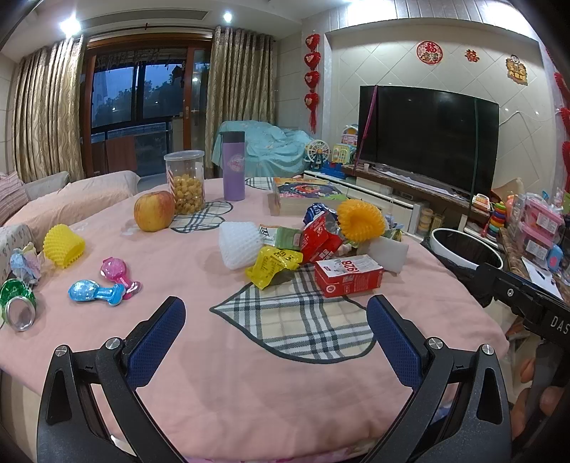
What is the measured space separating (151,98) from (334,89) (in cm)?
293.9

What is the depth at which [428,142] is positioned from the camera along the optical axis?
116.9 cm

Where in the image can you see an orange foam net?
[360,220]

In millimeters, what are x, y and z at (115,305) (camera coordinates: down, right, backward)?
(87, -198, -212)

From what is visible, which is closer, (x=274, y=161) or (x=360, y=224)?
(x=360, y=224)

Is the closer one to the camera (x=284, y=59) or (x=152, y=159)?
(x=284, y=59)

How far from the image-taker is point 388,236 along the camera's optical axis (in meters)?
0.372

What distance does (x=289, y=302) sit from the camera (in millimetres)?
251

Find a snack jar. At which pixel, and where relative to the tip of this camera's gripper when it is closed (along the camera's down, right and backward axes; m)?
(185,187), offset (-0.147, -0.208, -0.349)

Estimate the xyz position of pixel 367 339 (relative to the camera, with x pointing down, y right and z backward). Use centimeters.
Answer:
(11.1, 9.9, -20.1)

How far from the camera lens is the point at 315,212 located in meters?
0.425

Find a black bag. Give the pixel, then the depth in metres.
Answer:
(463, 247), 0.403 metres

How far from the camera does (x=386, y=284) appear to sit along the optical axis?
11.32 inches

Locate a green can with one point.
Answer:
(15,304)

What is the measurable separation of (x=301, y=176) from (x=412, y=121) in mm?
1171

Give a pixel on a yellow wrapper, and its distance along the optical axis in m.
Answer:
[272, 264], 0.269 m

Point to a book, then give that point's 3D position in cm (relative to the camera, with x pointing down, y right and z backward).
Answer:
(303,194), at (-10.0, 7.0, -52.6)

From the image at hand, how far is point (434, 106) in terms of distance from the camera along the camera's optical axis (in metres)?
1.029

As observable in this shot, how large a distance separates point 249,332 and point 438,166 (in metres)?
1.615

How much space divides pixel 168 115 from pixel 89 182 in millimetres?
2332

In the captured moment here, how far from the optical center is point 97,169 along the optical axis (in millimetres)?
2583

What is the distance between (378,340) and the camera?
8.9 cm

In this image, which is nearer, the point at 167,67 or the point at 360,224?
the point at 360,224
